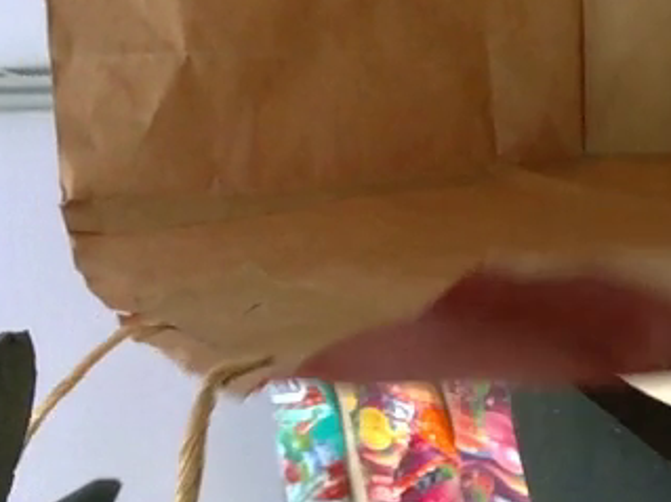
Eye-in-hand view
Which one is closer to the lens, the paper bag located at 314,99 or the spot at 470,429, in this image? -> The paper bag located at 314,99.
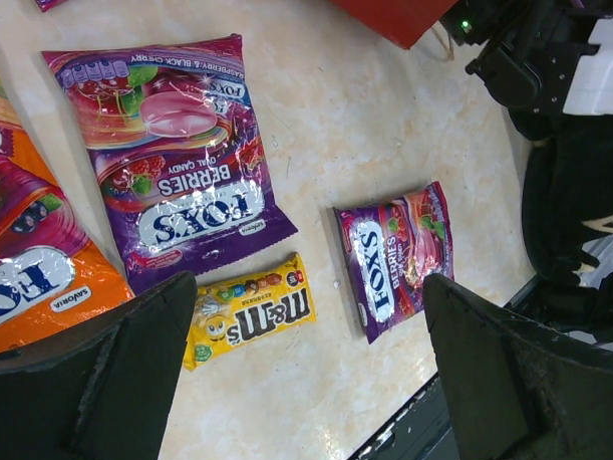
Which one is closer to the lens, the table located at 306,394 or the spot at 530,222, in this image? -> The table located at 306,394.
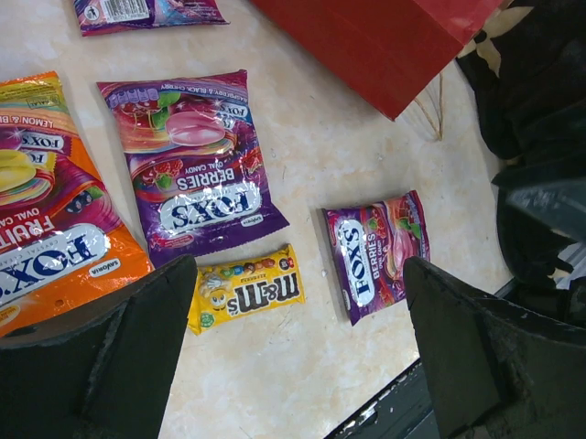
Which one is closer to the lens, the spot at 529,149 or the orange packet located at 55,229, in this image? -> The orange packet located at 55,229.
